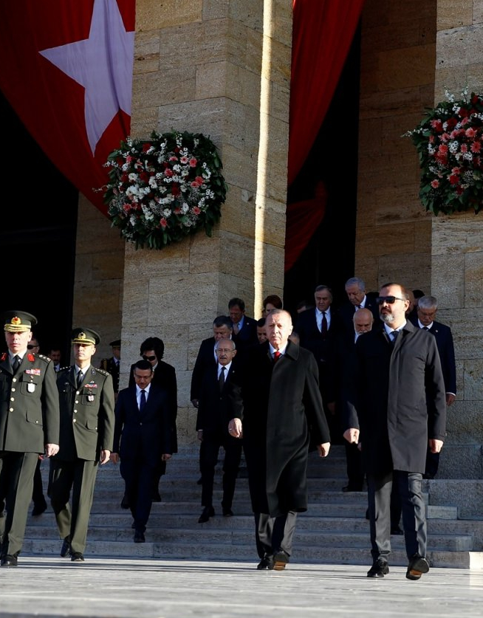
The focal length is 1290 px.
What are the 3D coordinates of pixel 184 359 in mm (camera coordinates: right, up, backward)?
(-600, -534, -13492)

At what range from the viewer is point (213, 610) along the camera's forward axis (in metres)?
4.68

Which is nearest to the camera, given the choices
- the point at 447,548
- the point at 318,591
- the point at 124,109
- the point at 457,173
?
the point at 318,591

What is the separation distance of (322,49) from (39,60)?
3600 mm

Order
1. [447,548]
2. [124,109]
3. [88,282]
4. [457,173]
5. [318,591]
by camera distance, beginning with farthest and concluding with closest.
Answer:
[88,282], [124,109], [457,173], [447,548], [318,591]

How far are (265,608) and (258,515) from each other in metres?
3.76

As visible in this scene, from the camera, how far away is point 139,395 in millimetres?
11503

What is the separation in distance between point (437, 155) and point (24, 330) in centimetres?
472

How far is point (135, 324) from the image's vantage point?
45.6ft

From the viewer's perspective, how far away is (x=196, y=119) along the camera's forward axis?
45.6ft

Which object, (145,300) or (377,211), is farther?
(377,211)

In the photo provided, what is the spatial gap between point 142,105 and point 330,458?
4.75 metres

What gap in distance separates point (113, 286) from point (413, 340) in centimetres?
1108

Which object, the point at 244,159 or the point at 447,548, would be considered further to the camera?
the point at 244,159

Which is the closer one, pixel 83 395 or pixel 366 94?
pixel 83 395

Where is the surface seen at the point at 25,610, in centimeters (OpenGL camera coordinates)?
(-79, -110, -472)

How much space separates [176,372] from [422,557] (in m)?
6.36

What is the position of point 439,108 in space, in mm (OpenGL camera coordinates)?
(1877, 1894, -12149)

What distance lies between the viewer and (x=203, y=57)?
13.9m

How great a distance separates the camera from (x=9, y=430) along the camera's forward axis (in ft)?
29.3

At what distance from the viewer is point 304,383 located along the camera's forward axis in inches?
336

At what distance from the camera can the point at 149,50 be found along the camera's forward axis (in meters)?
14.3

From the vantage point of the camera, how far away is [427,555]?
9.23m
